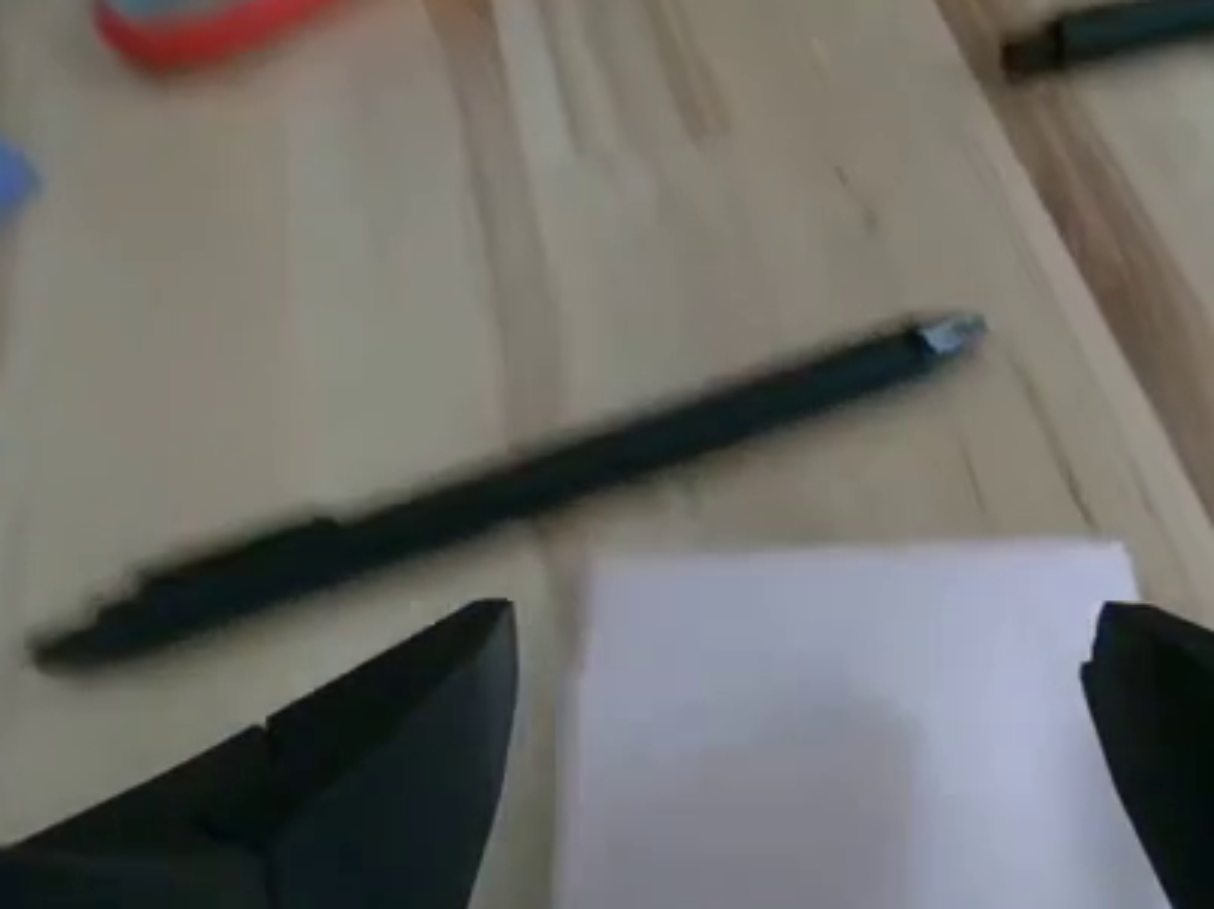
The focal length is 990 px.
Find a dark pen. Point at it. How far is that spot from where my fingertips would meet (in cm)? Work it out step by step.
Where the fingertips would meet: pixel (815, 641), depth ≈ 10.9 cm
Dark pen: pixel (294, 560), depth ≈ 14.1 cm
Ahead = object depth - fingertip depth = 14.1 - 10.9 = 3.2 cm
Right of the fingertips ≈ -7.1 cm
Down from the fingertips ≈ -0.6 cm
Total distance = √(ahead² + right² + down²) = √(3.2² + (-7.1)² + (-0.6)²) = 7.8 cm
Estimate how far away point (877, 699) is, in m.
0.13
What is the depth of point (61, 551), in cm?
15.0
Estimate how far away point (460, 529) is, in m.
0.14
